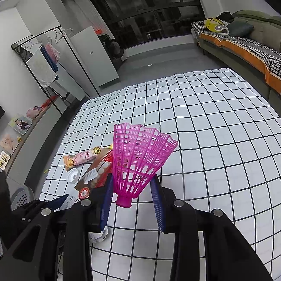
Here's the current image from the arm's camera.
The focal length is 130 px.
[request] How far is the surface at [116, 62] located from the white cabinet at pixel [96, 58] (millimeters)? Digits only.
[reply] 1138
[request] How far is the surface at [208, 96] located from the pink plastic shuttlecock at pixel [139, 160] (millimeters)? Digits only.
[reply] 328
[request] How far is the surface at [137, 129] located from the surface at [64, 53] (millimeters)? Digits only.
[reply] 1901
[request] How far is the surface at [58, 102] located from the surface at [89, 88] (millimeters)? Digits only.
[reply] 580
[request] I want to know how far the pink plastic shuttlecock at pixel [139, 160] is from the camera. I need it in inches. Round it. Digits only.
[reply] 4
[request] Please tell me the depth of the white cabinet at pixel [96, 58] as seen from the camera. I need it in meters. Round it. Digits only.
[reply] 1.49
